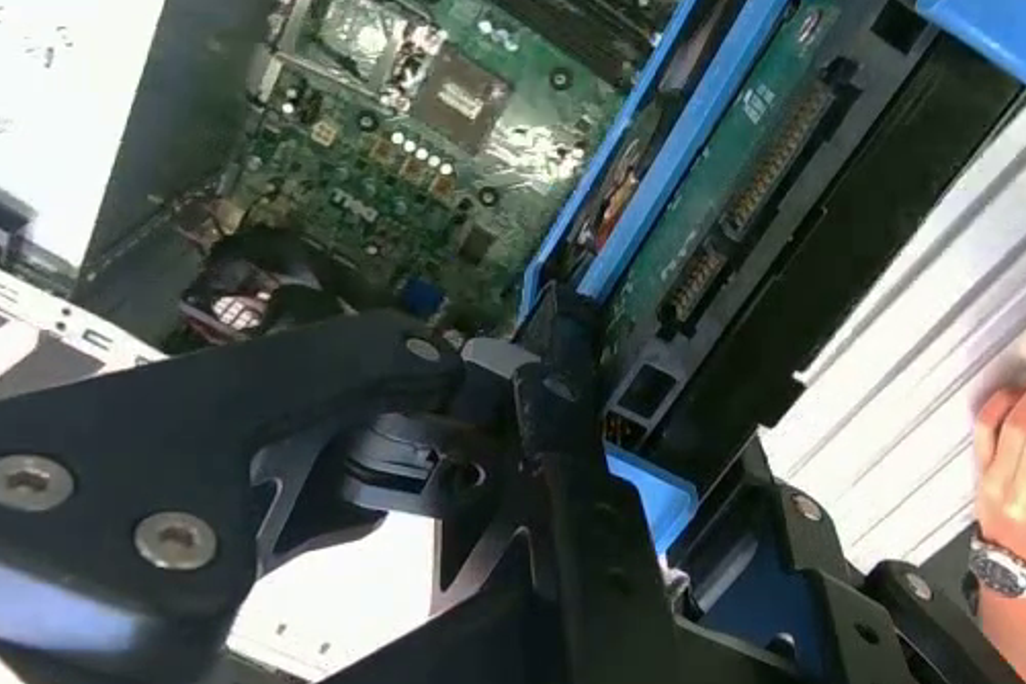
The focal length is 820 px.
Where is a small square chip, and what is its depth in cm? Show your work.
Location: (459, 103)
Opposite edges: (427, 80), (495, 122)
Size in pixels = √((495 - 427)² + (122 - 80)²) = 80 px
True size ≈ 4.1 cm
Distance = focal length × true size / size in pixels = 820 × 4.1 / 80 = 42.0 cm
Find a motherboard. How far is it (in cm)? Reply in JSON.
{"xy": [422, 134], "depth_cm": 43.9}
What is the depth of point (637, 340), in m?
0.129
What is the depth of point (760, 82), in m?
0.125
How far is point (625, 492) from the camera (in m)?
0.099
